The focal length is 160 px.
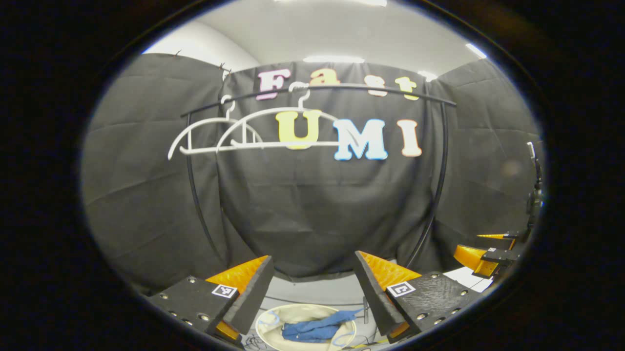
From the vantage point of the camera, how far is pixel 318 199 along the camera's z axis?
865 millimetres

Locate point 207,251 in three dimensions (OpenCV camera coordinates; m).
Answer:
(-0.994, 0.794, 1.077)

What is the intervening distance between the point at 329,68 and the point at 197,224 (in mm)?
1670

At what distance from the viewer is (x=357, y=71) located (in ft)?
2.190

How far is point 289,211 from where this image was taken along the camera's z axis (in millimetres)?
927

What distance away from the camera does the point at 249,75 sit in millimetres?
800

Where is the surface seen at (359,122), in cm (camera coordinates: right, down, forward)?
(24.9, -33.7, 74.7)

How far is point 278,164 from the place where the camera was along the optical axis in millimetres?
851

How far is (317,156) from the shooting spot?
2.644ft

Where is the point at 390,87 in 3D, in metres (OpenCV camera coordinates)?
(0.447, -0.591, 0.659)

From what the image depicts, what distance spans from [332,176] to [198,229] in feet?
4.085

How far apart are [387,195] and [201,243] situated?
1.549m

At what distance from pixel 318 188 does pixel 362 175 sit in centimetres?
25.2

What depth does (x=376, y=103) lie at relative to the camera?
701 millimetres

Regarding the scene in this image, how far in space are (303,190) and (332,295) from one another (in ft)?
3.624

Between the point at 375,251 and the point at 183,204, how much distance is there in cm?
150.4

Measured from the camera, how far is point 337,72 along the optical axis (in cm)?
70.4

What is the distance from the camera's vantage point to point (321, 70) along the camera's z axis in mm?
724
